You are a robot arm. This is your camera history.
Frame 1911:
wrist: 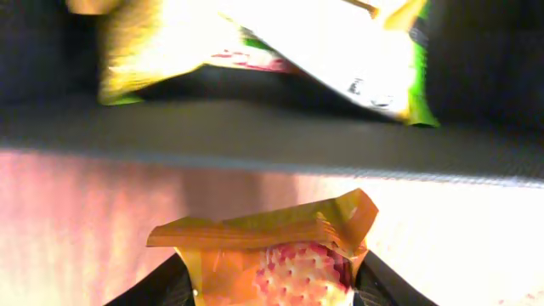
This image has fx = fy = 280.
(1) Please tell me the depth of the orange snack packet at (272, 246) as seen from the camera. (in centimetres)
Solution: ~7.4 cm
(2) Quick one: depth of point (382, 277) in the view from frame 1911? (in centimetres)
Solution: ~6.5 cm
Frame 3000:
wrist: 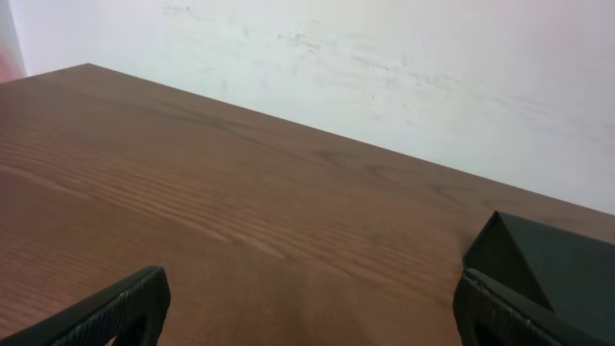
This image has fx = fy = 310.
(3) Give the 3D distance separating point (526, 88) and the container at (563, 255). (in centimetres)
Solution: ~36.6 cm
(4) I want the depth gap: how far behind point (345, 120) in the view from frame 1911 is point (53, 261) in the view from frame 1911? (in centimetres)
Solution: ~7.2 cm
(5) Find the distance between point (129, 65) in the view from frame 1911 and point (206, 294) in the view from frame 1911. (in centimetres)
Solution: ~7.1 cm
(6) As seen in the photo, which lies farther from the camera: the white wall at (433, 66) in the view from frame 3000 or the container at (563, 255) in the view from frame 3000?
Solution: the white wall
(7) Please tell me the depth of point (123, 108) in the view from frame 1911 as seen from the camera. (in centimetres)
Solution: ~8.6 cm
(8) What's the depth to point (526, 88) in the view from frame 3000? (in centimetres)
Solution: ~54.9 cm
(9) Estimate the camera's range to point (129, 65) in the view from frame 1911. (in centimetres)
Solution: ~8.4 cm
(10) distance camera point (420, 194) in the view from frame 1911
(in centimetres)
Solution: ~13.9 cm
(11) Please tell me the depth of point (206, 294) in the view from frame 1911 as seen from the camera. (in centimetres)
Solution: ~7.4 cm
